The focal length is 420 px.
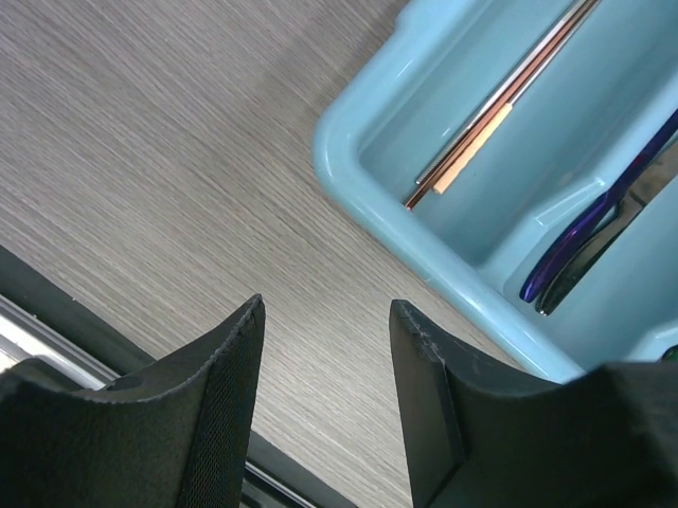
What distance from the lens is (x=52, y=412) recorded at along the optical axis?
4.1 cm

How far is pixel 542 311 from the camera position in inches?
12.11

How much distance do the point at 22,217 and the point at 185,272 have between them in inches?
4.22

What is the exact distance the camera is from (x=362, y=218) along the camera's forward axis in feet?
0.652

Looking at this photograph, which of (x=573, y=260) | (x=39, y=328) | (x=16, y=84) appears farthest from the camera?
(x=573, y=260)

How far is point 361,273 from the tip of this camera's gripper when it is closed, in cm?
14.8

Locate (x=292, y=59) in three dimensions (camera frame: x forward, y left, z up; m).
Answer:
(0.274, 0.031, 0.130)

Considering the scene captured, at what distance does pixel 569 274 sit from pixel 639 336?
5.9 centimetres

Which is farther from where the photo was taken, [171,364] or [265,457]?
[265,457]

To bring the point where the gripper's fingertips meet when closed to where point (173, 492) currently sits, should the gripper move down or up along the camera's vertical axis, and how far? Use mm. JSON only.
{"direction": "down", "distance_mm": 21}

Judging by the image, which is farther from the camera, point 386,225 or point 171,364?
point 386,225

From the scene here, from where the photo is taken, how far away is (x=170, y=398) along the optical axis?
2.54 inches

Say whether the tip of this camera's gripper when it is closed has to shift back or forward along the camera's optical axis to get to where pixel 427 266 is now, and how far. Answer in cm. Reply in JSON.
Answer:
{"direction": "forward", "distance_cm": 5.4}

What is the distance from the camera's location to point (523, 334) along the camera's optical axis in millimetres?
214

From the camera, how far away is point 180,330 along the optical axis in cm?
28.4

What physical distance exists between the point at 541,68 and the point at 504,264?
0.147 metres

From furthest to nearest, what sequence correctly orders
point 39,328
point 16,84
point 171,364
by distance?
point 39,328 → point 16,84 → point 171,364

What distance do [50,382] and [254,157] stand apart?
202 millimetres

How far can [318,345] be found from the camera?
0.977ft

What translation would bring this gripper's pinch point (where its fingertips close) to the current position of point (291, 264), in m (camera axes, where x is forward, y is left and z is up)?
(0.139, 0.030, 0.013)

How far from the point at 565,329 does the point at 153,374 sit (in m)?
0.309

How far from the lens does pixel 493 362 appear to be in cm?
9.0

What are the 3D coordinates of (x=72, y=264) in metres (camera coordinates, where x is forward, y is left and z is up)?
(0.271, 0.176, -0.005)

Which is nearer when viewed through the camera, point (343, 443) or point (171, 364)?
point (171, 364)

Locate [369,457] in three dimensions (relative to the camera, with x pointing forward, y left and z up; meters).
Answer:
(0.313, -0.022, -0.152)

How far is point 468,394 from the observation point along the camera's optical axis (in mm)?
68

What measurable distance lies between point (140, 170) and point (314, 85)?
12.7cm
